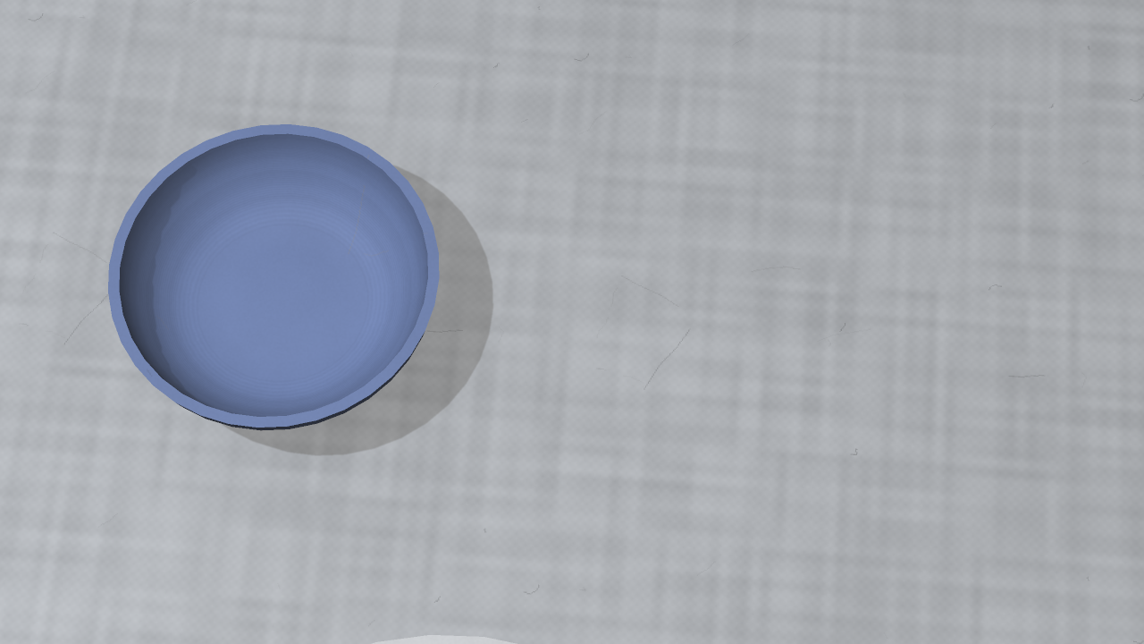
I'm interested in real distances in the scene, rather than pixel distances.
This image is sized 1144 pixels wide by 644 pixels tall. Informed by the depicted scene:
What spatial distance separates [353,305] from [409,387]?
0.093 feet

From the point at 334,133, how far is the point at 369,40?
0.165 feet

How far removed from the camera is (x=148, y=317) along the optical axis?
648mm

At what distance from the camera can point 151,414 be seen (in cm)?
65.1

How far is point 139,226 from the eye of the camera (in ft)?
2.130

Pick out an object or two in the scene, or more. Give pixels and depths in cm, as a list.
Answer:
- bowl (273, 276): 66.2 cm

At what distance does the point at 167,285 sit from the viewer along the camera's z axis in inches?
25.85

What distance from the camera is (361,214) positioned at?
2.178ft

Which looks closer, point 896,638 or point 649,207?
point 896,638

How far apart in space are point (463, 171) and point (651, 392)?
8.6 centimetres

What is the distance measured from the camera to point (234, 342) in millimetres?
654

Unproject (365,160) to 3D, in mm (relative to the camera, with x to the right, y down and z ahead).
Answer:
(-57, -45, 654)

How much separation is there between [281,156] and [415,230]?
0.045 meters

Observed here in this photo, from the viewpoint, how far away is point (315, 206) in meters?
0.668

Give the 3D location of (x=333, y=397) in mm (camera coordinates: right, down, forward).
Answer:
(-64, 20, 641)

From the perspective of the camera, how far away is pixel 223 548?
25.03 inches
